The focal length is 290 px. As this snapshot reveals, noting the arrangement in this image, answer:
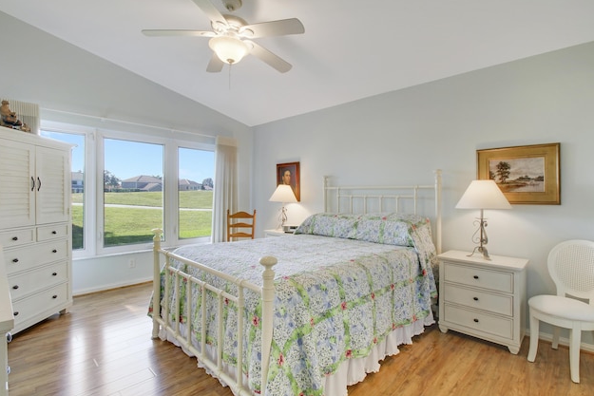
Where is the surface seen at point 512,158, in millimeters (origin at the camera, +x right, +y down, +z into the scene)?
(1915, -355, 2565)

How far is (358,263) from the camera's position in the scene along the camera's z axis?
79.7 inches

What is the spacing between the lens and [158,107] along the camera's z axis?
4027 mm

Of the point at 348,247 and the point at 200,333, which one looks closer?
the point at 200,333

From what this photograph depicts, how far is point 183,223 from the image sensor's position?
4380mm

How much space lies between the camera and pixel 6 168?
2.38 meters

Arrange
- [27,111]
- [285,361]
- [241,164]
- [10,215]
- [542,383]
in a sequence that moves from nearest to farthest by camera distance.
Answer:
[285,361] → [542,383] → [10,215] → [27,111] → [241,164]

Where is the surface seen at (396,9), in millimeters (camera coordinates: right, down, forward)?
(756, -1425, 2187)

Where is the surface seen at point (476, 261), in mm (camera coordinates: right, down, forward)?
(1487, 526, 2395)

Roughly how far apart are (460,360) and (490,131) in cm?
199

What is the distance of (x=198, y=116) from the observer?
4.43m

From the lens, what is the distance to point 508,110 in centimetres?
259

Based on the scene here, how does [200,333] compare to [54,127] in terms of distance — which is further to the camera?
[54,127]

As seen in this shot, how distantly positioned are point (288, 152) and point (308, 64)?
1.63 m

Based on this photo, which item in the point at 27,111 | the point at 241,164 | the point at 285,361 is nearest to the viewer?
the point at 285,361

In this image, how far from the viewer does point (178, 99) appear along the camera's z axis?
13.8 ft

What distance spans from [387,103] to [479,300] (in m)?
2.23

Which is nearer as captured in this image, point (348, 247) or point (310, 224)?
point (348, 247)

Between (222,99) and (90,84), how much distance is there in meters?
1.59

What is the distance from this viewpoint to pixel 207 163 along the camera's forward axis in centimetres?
467

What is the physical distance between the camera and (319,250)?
2.44 meters

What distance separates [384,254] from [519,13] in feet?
6.56

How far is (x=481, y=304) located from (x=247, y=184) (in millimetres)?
3796
